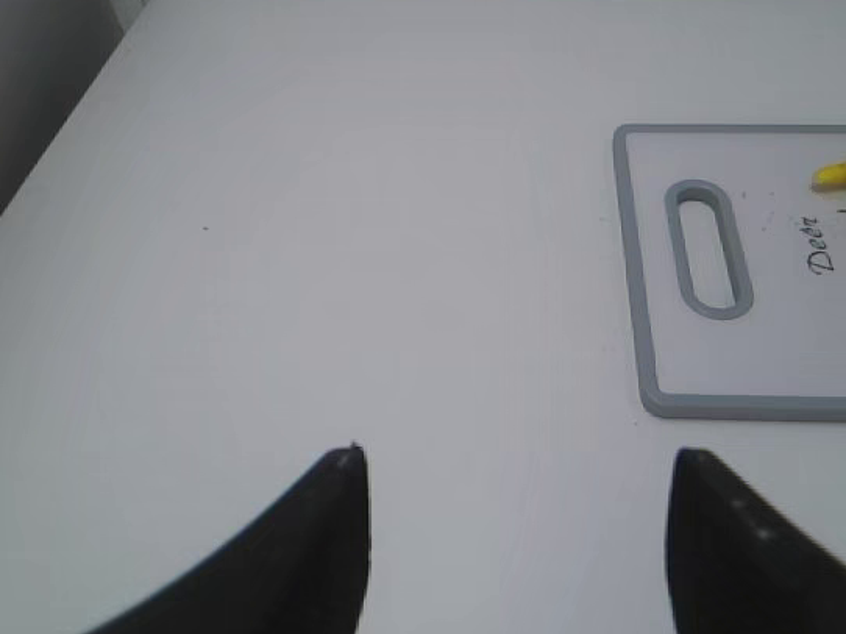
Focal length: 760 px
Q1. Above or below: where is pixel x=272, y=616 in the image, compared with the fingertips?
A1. Below.

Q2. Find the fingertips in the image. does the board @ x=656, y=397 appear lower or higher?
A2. Higher.

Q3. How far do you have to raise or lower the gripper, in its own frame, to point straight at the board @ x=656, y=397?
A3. 10.6 cm down.

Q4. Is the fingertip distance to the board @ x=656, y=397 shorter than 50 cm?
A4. Yes.

